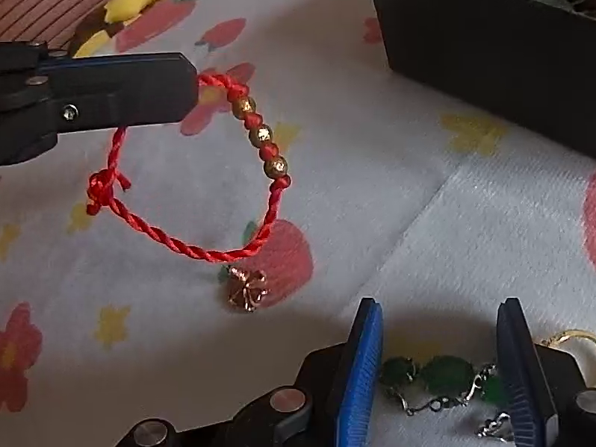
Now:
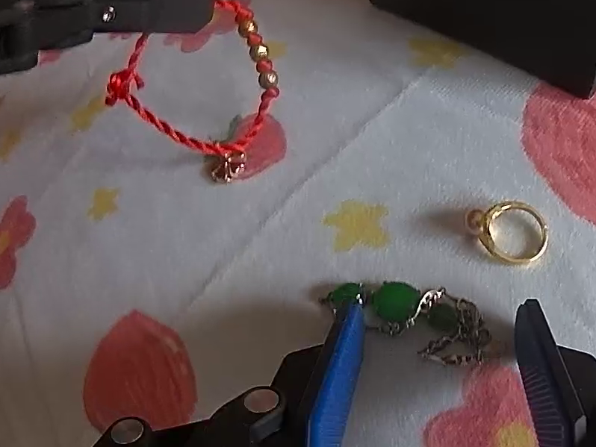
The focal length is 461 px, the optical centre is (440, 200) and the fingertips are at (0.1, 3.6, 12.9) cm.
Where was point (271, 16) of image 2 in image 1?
[278, 90]
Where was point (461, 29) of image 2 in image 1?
[502, 102]
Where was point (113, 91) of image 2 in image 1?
[95, 196]
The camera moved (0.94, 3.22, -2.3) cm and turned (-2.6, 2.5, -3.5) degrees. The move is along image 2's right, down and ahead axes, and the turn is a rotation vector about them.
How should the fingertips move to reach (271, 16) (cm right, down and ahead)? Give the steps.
Same point in image 1: (278, 90)
Lens distortion: too large to triangulate
Depth ≈ 22.4 cm
Right of the camera ≈ -9.2 cm
Down from the camera ≈ -10.0 cm
Offset = (right, down, depth) - fingertips = (-9.2, -10.0, 22.4) - (0.1, 3.6, 12.9) = (-9.3, -13.6, 9.5) cm
Would the fingertips close on that exact spot? no
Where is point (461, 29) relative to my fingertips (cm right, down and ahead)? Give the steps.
Same point in image 1: (502, 102)
Lens distortion: too large to triangulate
Depth ≈ 19.3 cm
Right of the camera ≈ 0.9 cm
Down from the camera ≈ -7.6 cm
Offset = (right, down, depth) - fingertips = (0.9, -7.6, 19.3) - (0.1, 3.6, 12.9) = (0.8, -11.2, 6.4) cm
Would the fingertips close on that exact spot? no
